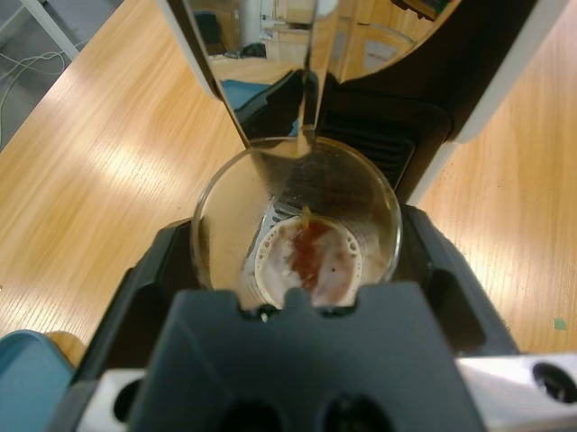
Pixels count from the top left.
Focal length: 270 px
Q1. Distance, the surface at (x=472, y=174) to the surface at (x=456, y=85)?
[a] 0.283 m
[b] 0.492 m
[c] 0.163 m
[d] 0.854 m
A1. c

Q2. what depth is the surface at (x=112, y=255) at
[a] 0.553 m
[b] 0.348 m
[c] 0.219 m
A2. c

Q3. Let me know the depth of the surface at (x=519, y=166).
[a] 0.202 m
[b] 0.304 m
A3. a

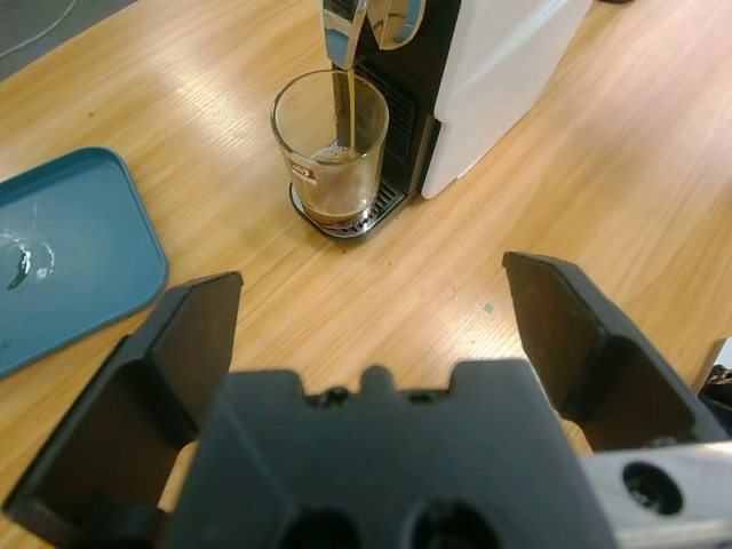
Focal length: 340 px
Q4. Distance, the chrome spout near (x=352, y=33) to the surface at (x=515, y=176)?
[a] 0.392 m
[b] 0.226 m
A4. b

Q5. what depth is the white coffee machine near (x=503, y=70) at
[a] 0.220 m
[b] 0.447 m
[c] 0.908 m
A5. a

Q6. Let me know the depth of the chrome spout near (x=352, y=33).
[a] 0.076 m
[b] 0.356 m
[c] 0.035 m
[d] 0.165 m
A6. d

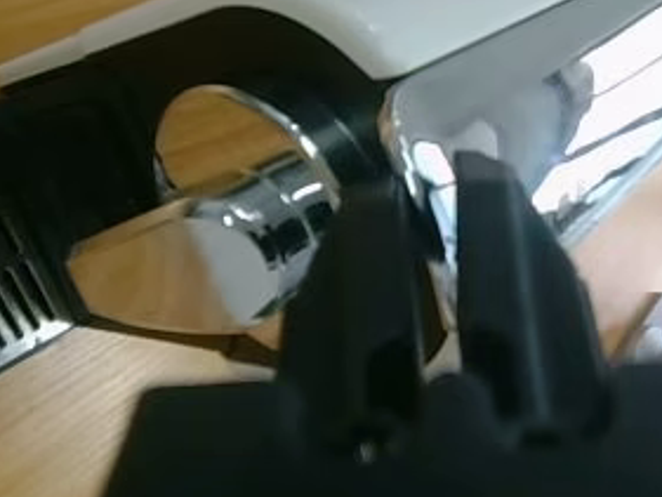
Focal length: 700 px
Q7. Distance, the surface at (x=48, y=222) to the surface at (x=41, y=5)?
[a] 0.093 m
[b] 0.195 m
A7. a

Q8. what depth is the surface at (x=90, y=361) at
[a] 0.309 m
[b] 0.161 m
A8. a

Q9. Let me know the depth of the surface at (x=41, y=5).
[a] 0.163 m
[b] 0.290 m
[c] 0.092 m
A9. b

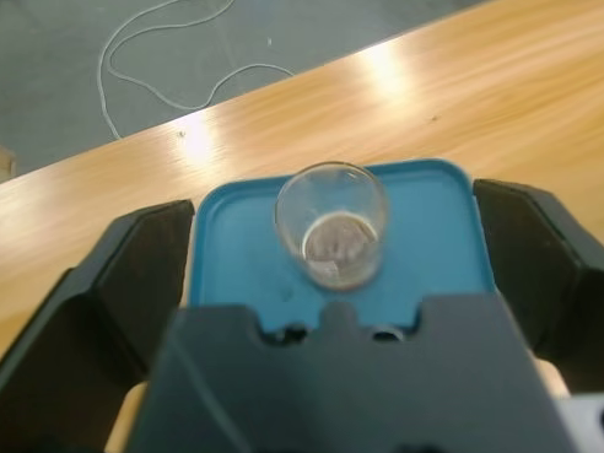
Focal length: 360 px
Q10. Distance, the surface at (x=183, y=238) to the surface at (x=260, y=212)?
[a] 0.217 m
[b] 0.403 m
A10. a

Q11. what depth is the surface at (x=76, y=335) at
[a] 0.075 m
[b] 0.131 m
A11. a

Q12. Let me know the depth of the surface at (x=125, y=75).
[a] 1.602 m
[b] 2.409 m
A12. a

